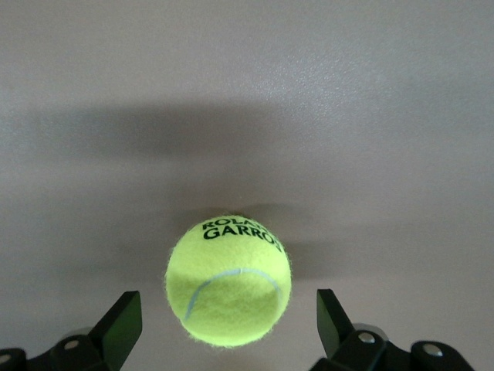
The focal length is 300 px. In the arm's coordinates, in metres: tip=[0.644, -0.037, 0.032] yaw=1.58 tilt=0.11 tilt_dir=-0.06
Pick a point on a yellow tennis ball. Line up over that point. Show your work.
Yellow tennis ball: at (229, 280)
Where the gripper would land: (229, 295)
Error right in the image ≈ 0.002 m
Error up in the image ≈ 0.020 m
Image right, in the arm's axes = (cos(yaw), sin(yaw)) = (cos(1.58), sin(1.58)) = (-0.009, 1.000)
Image up, in the arm's axes = (-sin(yaw), cos(yaw)) = (-1.000, -0.009)
Move = error right × image right + error up × image up = 0.002 × (-0.009, 1.000) + 0.020 × (-1.000, -0.009) = (-0.020, 0.002) m
New position = tip + move = (0.644, -0.037) + (-0.020, 0.002) = (0.624, -0.035) m
Distance to move = √((-0.020)² + 0.002²) = 0.02010 m
Lined up before moving (within 0.02 m)? 0.02010 ≥ 0.02, so no
